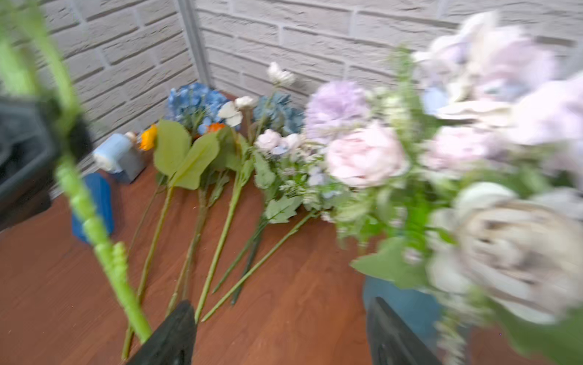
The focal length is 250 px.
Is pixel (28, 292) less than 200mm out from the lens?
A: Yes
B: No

B

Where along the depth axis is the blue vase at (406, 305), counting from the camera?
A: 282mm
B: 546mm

A

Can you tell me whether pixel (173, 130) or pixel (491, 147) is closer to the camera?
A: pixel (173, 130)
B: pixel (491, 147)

B

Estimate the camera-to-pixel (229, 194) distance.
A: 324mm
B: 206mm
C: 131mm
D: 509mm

D

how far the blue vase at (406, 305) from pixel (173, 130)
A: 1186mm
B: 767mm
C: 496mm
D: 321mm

C

